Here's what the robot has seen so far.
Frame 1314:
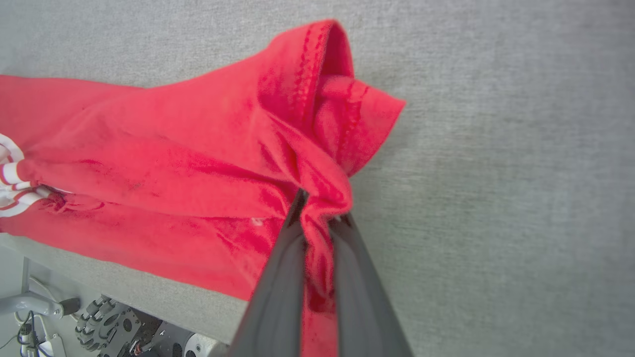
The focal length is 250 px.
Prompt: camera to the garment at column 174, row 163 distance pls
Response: 15.0 centimeters.

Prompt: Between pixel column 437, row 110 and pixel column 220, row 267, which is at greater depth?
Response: Pixel column 220, row 267.

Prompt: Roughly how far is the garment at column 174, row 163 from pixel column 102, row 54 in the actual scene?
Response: 13.2 centimeters.

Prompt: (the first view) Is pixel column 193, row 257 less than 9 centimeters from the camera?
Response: No.

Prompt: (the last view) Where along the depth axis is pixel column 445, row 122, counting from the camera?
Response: 11.7 centimeters.

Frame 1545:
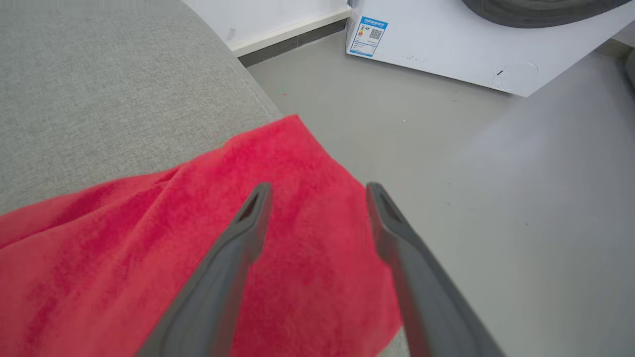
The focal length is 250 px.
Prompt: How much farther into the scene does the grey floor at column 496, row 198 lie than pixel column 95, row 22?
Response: 35.9 centimeters.

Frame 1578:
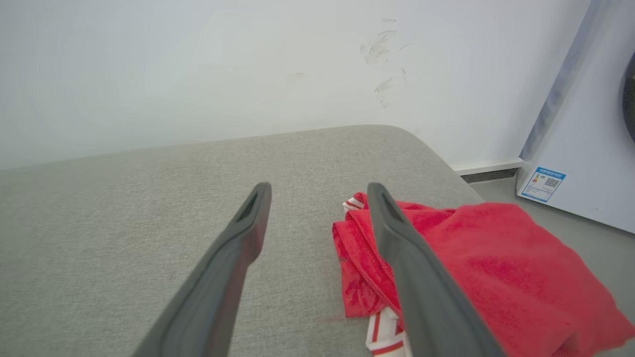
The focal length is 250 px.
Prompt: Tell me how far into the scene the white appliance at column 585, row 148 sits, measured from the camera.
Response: 58.6 centimeters.

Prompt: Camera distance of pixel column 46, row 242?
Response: 25.5 centimeters.

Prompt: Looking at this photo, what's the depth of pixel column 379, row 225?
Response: 8.8 centimeters.

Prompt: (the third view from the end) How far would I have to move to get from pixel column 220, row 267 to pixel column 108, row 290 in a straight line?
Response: 14.9 centimeters.

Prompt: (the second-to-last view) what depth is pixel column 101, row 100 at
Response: 16.1 centimeters.

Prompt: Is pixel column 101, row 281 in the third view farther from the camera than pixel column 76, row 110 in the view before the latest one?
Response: Yes.

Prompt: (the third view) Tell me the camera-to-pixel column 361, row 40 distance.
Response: 54.0 centimeters.

